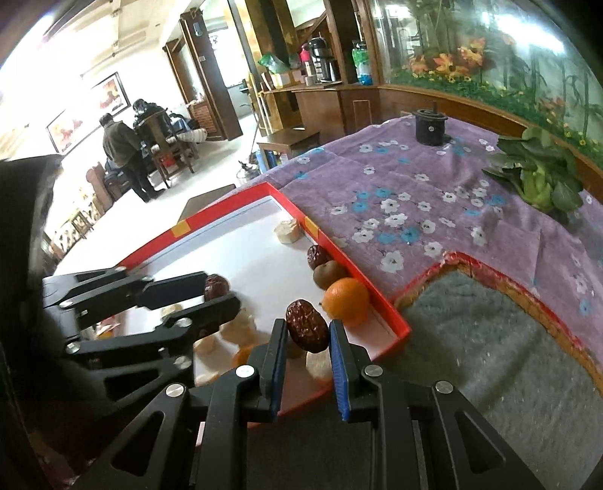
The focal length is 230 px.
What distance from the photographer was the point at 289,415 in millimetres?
119

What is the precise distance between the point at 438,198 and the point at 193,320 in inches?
11.50

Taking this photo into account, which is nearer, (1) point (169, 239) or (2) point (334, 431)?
(2) point (334, 431)

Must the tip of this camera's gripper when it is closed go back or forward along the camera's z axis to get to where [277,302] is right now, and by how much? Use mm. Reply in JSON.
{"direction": "forward", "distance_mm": 66}

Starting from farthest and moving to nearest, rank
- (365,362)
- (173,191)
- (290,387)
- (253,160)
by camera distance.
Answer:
(173,191)
(253,160)
(290,387)
(365,362)

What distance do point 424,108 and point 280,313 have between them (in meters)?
1.325

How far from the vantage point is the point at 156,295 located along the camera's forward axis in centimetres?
12.9

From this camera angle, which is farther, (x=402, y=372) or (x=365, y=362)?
(x=402, y=372)

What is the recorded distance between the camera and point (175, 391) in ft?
0.202

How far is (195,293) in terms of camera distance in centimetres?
15.4

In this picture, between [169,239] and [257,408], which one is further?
[169,239]

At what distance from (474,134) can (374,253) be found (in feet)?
1.523

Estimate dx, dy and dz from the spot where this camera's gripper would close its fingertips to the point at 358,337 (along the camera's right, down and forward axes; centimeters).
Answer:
(3.8, 1.4, 3.2)

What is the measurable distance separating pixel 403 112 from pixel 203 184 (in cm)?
205.3

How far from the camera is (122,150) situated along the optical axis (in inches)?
68.79

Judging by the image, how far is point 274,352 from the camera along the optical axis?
0.289 ft

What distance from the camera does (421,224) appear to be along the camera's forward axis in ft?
0.746

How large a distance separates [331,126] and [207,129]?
10.036 ft

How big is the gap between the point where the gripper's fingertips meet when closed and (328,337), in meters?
0.019

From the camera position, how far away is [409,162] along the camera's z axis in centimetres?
31.7

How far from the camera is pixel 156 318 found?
8.22 inches

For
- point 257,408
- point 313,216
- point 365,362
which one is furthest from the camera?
point 313,216

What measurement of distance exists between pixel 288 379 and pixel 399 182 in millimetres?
277

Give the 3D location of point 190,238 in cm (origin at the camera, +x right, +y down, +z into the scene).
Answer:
(-15.2, -4.0, 28.4)

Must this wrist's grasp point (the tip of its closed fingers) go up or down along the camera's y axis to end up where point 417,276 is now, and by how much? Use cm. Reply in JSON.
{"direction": "up", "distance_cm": 2.9}

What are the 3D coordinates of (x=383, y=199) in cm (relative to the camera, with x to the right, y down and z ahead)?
(9.9, -8.5, 26.7)

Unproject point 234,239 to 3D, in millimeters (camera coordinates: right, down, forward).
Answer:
(-82, -34, 265)
